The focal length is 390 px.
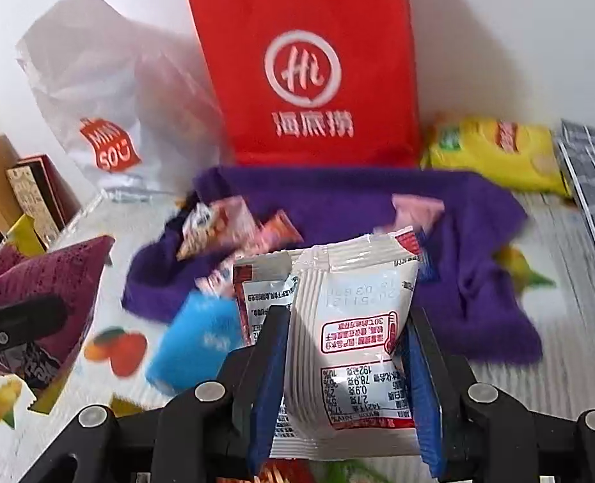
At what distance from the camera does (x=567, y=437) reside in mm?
60

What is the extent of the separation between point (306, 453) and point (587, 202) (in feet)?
1.128

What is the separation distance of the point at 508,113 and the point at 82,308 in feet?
1.681

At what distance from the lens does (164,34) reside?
1.621 ft

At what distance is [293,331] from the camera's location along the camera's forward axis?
11.5 centimetres

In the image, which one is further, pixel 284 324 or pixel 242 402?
pixel 284 324

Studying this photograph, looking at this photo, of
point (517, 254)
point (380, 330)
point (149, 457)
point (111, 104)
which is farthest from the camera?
point (111, 104)

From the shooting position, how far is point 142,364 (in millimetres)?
338

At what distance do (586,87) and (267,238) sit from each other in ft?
1.464

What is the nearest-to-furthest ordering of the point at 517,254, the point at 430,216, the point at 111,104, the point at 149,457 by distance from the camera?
the point at 149,457, the point at 517,254, the point at 430,216, the point at 111,104

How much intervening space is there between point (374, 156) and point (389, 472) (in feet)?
1.046

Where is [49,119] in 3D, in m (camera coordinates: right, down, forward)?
(-0.368, -0.168, 0.474)

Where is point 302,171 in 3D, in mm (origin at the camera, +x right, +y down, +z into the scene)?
(5, -82, 459)

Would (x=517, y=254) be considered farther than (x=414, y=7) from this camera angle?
No

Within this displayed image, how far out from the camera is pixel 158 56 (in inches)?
17.34

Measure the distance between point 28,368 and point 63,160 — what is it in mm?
761

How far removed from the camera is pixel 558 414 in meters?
0.218

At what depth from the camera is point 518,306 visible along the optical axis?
0.292 m

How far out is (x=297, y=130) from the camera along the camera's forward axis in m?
0.437

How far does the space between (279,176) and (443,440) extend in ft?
1.401

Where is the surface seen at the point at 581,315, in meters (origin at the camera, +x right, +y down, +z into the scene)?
(0.238, 0.068, 0.268)

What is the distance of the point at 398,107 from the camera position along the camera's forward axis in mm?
374

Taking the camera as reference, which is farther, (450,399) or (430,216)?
(430,216)
